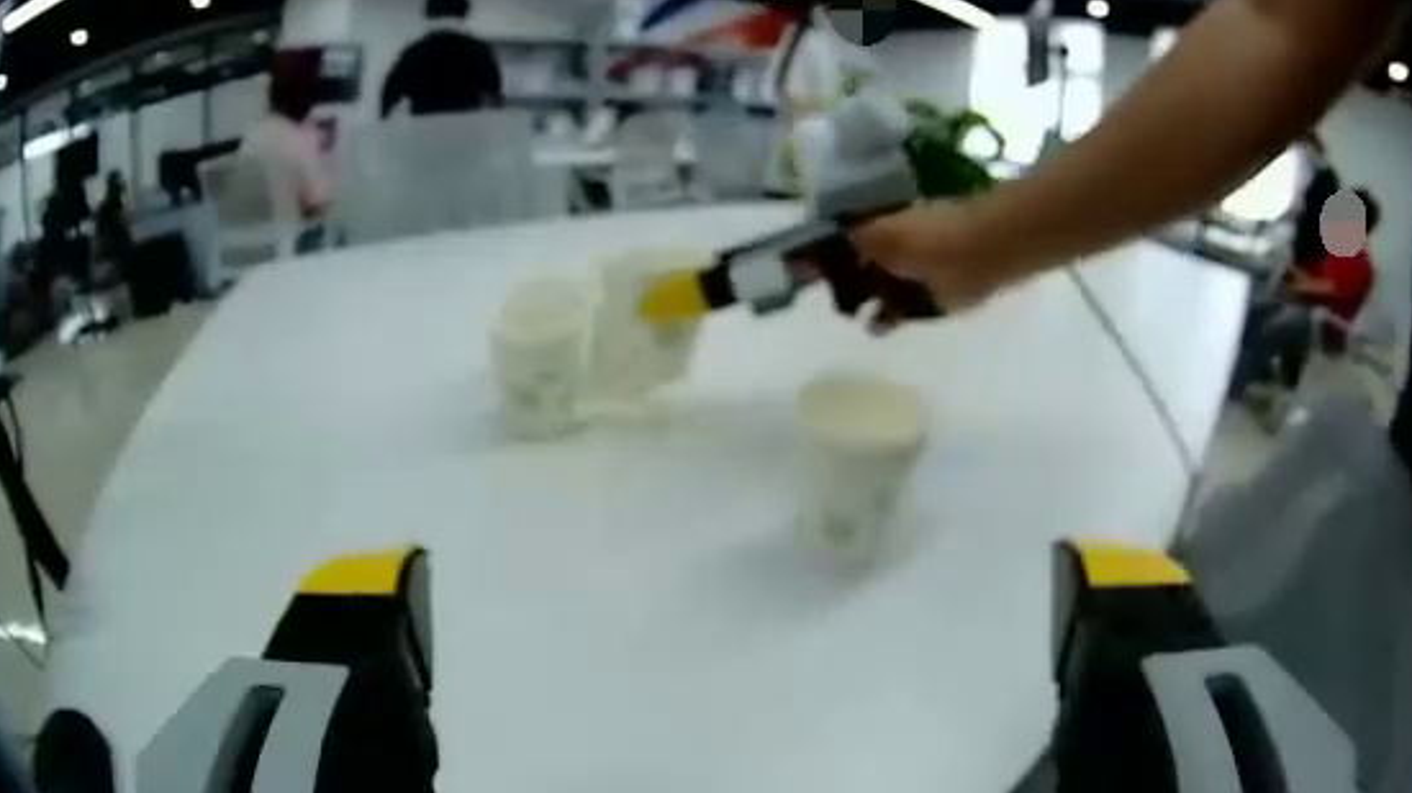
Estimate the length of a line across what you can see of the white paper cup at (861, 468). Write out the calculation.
Actual size ≈ 5.1 cm
Endpoints: (804, 468), (910, 468)
Apparent size = 910 - 804 = 106 px
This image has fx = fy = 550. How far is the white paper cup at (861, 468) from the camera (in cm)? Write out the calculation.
Distance from the camera = focal length * actual size / apparent size = 550 * 5.1 / 106 = 26.5 cm
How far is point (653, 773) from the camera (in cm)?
15.8
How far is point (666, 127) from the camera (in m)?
2.997
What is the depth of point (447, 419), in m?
0.394
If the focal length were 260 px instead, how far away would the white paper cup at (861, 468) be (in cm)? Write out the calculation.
Distance from the camera = focal length * actual size / apparent size = 260 * 5.1 / 106 = 12.5 cm
